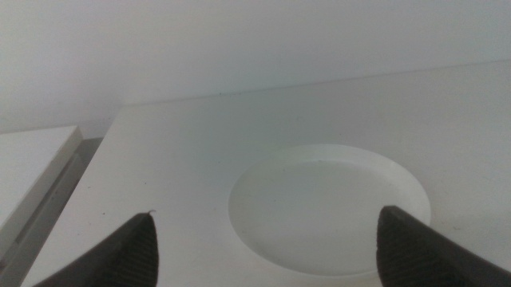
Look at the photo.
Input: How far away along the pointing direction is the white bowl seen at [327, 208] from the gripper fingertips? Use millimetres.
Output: 199
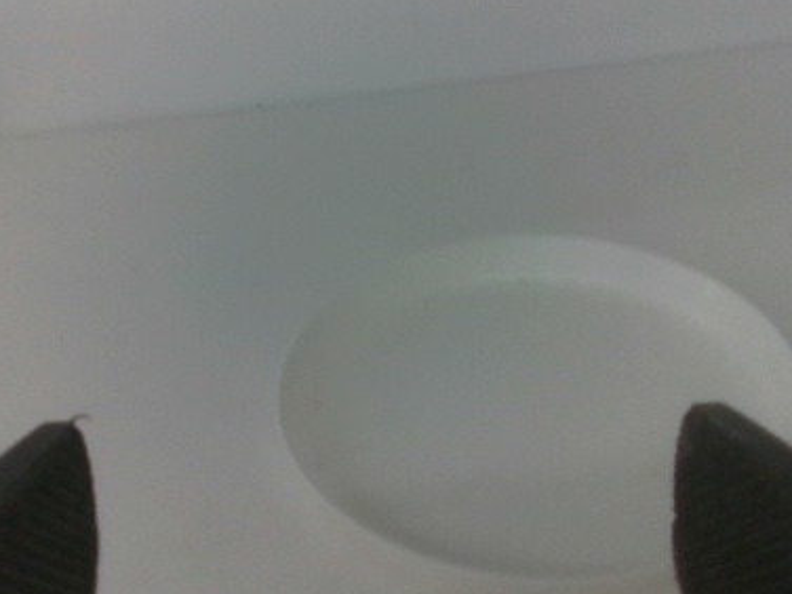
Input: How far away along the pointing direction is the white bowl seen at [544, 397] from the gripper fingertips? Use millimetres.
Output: 205
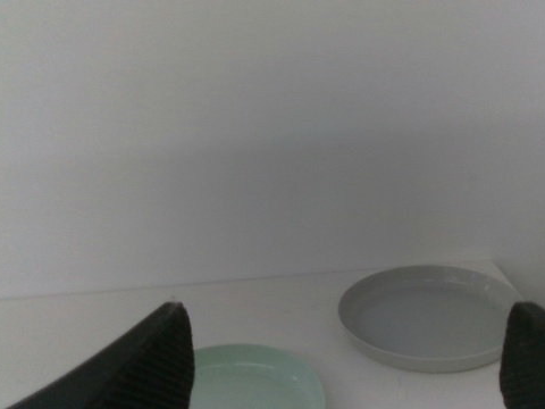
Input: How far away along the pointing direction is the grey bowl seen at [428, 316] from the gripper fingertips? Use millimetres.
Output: 371
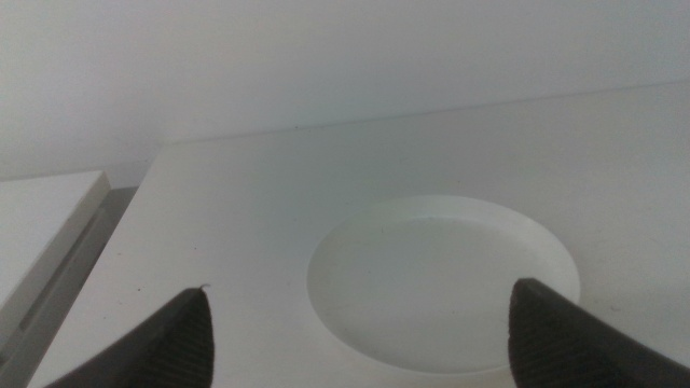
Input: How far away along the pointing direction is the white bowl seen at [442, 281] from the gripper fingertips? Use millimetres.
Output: 199
